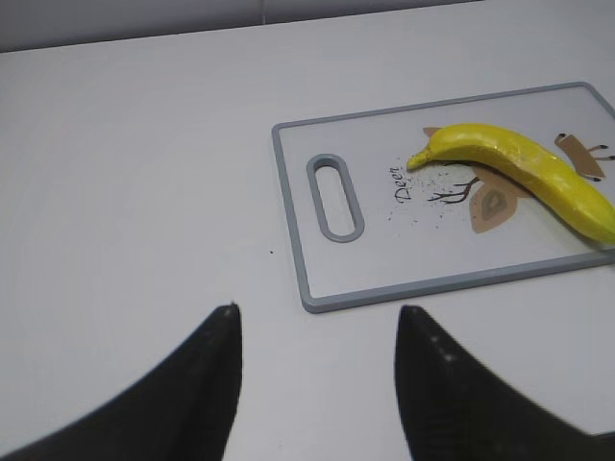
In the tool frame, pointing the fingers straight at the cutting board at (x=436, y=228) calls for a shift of 0.107 m to the right and 0.083 m down.
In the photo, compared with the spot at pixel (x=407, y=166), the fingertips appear lower.
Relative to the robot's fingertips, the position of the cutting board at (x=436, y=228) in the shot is higher.
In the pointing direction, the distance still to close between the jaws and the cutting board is 0.285 m.
